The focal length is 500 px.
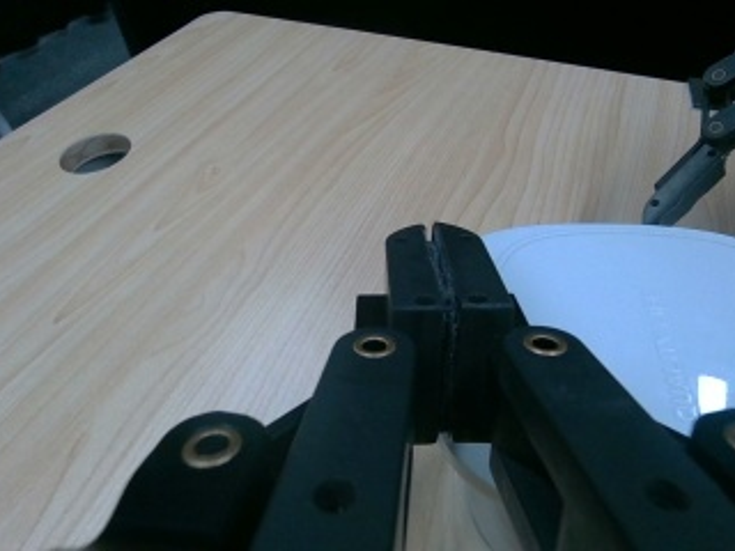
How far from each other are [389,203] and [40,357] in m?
0.204

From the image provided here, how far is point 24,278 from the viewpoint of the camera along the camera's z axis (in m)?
0.290

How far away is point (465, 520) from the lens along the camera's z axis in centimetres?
18.9

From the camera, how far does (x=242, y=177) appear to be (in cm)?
34.1

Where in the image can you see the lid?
(685,320)

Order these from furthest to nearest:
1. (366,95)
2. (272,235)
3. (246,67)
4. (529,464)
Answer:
(246,67) > (366,95) > (272,235) > (529,464)

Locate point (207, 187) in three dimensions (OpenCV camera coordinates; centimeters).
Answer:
(-10.6, -5.9, 33.7)

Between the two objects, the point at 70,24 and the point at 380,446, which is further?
the point at 70,24

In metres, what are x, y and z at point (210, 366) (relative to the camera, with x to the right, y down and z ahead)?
(-0.075, 0.044, 0.243)

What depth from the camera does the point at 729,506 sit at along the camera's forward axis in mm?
46

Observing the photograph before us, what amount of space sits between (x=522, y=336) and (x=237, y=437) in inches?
1.75

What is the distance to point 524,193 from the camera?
1.022 feet

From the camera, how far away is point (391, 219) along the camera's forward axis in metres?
0.304

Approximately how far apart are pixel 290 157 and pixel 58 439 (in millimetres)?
218

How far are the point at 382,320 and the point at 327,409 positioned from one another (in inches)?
1.40

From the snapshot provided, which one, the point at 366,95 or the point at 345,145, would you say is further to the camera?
the point at 366,95

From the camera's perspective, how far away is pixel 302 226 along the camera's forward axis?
0.305 m

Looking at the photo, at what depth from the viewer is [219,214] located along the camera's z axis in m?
0.317
